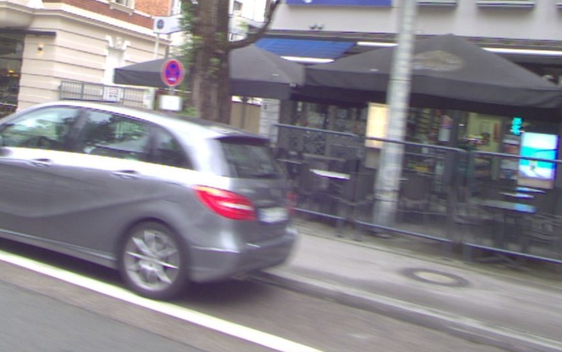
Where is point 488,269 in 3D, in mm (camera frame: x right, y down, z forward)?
(2537, 1099, 8632)

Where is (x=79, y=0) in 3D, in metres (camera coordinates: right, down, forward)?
(-7.31, -6.12, 22.72)

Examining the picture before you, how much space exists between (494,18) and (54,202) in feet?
43.0

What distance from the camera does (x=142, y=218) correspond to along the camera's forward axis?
544 centimetres

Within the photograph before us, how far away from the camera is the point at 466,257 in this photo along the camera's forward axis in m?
9.30

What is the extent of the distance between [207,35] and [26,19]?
1417 centimetres

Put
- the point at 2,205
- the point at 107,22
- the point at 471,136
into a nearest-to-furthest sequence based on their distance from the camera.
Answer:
1. the point at 2,205
2. the point at 471,136
3. the point at 107,22

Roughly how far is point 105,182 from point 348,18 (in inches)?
518

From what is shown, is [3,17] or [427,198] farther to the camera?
[3,17]

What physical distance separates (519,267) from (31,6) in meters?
19.2

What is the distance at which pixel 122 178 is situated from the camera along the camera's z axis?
5561 mm

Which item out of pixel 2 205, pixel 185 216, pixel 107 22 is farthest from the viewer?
pixel 107 22

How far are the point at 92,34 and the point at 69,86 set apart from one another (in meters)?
2.21

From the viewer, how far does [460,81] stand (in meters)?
10.2

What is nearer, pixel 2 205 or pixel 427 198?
pixel 2 205

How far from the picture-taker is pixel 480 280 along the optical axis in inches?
316

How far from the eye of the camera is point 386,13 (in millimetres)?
17130

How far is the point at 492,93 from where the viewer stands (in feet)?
33.0

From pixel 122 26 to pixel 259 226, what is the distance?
21233 millimetres

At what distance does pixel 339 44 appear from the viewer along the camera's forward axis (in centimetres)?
1580

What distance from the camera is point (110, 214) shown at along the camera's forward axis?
5546 mm

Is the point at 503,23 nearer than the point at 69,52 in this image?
Yes

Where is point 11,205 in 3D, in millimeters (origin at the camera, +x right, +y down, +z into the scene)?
(-2546, 279, 5961)
